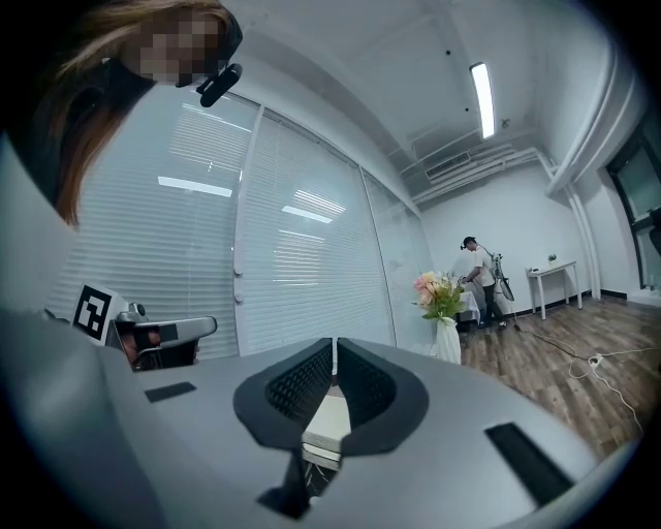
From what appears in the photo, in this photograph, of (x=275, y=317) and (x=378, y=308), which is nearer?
(x=275, y=317)

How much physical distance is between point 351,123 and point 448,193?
8.024 ft

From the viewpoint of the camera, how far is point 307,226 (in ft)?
2.720

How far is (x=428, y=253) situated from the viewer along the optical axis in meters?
2.811

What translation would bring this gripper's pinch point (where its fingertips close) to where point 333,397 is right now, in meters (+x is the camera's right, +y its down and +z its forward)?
(0.005, 0.258, 0.189)

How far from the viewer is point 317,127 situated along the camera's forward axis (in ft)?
3.689

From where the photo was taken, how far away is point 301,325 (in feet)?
2.174

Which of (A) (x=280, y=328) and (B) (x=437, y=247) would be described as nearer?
(A) (x=280, y=328)

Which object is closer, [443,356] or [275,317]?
[443,356]

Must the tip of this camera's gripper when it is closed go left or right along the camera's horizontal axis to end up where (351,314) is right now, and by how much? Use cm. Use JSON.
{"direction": "right", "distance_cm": 11.3}

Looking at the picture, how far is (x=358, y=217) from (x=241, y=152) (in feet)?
3.026

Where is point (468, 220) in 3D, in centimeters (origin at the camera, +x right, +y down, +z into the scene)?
(265.6, -83.3, 247.1)

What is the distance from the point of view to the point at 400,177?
2736 mm

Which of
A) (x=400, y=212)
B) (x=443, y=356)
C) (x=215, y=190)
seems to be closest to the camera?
(x=443, y=356)

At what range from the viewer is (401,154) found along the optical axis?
7.955 feet

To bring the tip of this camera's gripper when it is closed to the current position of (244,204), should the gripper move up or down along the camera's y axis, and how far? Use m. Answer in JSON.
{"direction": "up", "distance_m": 0.303}

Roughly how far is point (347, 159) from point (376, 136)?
4.603 ft

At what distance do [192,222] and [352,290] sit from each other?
0.875m

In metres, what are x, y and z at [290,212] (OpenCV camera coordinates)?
(-0.223, -0.261, 0.773)

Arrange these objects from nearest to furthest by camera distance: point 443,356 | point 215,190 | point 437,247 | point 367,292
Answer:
point 443,356 < point 215,190 < point 367,292 < point 437,247

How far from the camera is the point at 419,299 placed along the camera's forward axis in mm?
416

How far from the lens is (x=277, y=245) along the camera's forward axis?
0.677 metres

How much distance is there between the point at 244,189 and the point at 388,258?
4.125ft

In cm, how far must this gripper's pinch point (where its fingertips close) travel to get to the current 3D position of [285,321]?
58.2

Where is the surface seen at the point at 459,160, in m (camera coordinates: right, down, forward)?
(2.277, -1.858, 2.082)

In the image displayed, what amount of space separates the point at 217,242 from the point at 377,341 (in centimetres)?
111.2

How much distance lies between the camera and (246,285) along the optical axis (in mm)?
540
